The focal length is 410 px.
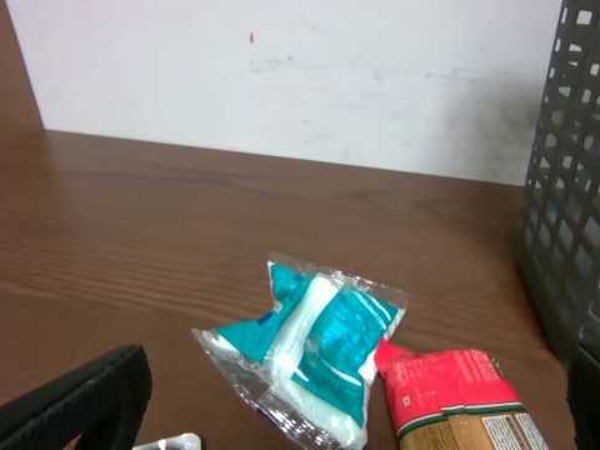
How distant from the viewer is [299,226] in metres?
0.463

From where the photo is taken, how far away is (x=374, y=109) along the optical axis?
0.563m

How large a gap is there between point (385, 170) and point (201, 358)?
1.305 feet

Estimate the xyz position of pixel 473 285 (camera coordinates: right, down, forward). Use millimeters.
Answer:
(167, 59, 377)

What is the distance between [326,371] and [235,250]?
206mm

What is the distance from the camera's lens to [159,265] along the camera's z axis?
0.397 m

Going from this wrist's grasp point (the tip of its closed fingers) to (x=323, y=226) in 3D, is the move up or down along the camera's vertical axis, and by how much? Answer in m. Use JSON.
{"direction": "up", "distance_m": 0.032}

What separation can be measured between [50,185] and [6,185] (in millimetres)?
48

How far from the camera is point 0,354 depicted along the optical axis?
0.307 metres

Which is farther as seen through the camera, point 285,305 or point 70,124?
point 70,124

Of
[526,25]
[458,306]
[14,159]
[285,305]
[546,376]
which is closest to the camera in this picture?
[546,376]

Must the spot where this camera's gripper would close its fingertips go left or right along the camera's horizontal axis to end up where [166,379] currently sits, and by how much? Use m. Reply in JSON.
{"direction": "left", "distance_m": 0.038}

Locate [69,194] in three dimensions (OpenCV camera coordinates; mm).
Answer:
(-272, -36, 511)

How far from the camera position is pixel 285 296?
0.954 ft

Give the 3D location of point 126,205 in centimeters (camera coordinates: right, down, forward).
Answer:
(-19.8, -2.2, 49.1)

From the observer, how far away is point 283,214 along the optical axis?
48.4 centimetres

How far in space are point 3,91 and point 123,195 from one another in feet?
0.932

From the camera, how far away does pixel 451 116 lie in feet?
1.783

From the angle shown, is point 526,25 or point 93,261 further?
point 526,25

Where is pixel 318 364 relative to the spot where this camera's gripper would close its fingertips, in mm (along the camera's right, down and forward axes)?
(2, 49, 146)

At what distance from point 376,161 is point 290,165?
0.129 metres

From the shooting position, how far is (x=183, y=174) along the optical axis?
568 mm

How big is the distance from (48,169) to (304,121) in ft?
1.142

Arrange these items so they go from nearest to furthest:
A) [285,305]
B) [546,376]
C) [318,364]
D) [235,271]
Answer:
[546,376]
[318,364]
[285,305]
[235,271]

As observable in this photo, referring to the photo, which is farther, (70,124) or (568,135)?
(70,124)

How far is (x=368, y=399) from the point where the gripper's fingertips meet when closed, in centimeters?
17.1

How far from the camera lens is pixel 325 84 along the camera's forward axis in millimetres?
561
